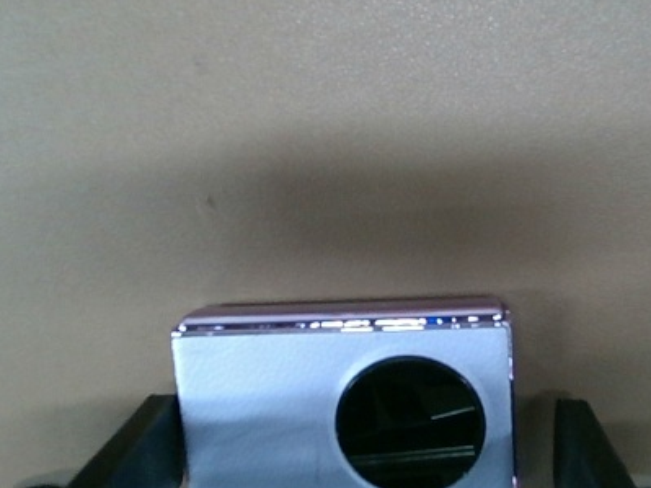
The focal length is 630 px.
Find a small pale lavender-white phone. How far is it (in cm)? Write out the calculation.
Position in the image: (343, 418)
Opposite edges: (186, 438), (512, 425)
Apparent span = √((512 − 186)² + (438 − 425)²) = 326 px
Real span ≈ 7.1 cm
Distance = focal length × real span / apparent span = 630 × 7.1 / 326 = 13.7 cm
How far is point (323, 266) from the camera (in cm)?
14.6
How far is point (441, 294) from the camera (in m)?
0.146
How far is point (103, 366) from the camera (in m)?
0.152
